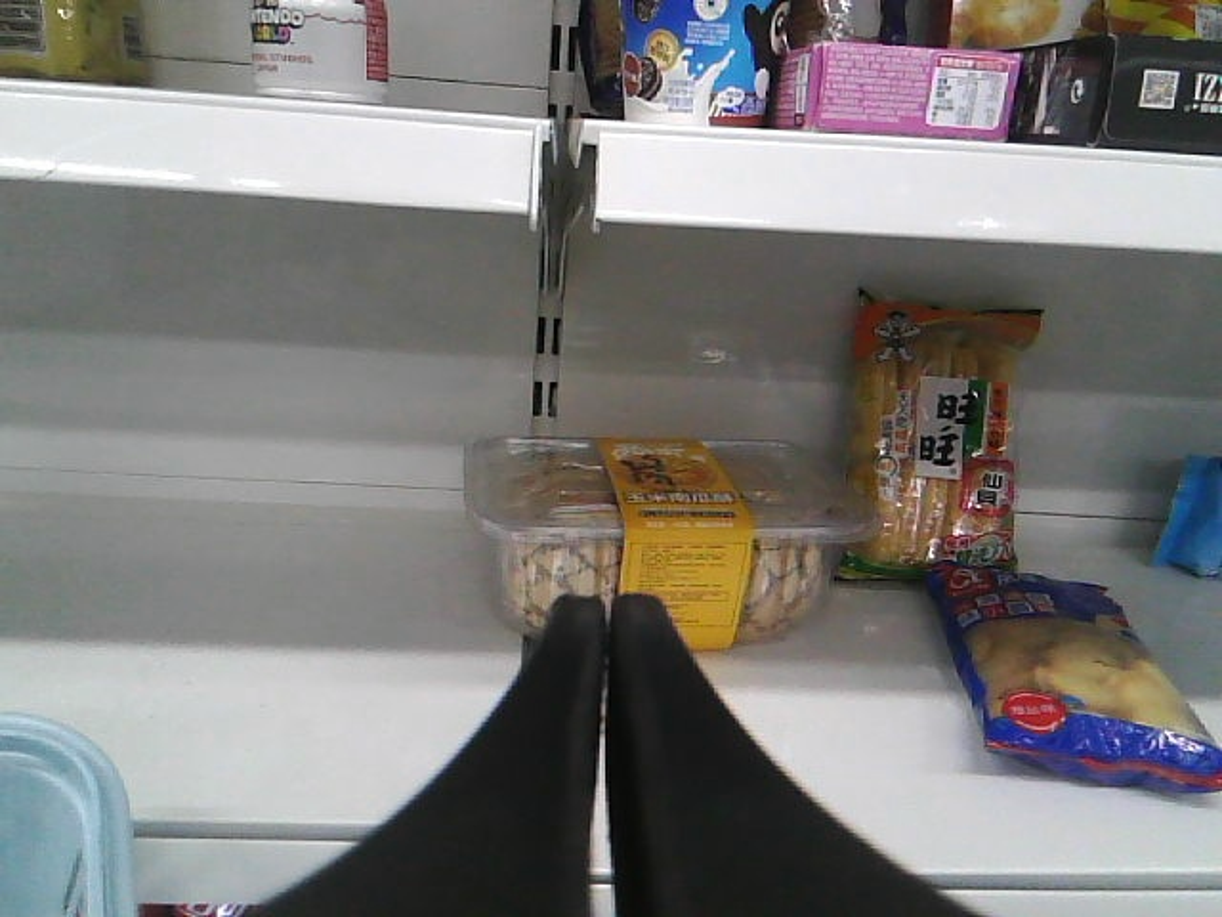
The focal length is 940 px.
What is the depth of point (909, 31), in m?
0.60
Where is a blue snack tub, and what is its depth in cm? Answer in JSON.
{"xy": [65, 820], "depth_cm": 32.6}
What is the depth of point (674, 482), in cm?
56.5
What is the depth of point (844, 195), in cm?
30.3
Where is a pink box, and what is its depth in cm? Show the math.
Position in the image: (846, 86)
Edges: (779, 83), (1012, 96)
Span in pixels = sqrt((1012 - 779)^2 + (96 - 83)^2) = 233 px
Real span ≈ 9.6 cm
Distance from the camera = focal length * real span / span in pixels = 940 * 9.6 / 233 = 38.7 cm
